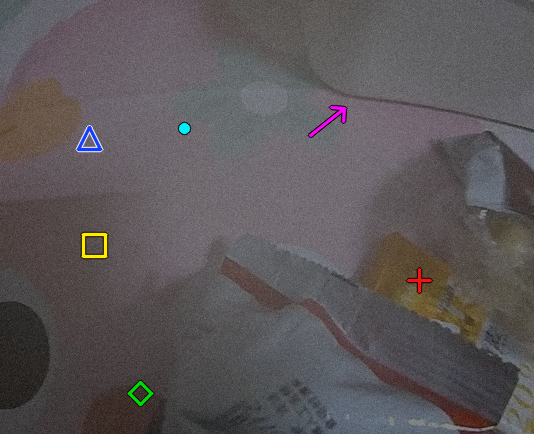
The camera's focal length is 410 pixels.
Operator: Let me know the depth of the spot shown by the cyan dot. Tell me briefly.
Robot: Roughly 6.7 inches.
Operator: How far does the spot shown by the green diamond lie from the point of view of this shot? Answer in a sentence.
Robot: It's 4.9 inches away.
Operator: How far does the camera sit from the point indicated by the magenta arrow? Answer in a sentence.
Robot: I'd say 7.2 inches.
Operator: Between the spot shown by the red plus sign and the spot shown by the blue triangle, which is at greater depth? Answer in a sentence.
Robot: The spot shown by the blue triangle sits farther back.
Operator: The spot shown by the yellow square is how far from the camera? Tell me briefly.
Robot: 5.7 inches or so.
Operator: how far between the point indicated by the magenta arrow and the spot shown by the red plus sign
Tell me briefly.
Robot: Around 3.5 inches, point to point.
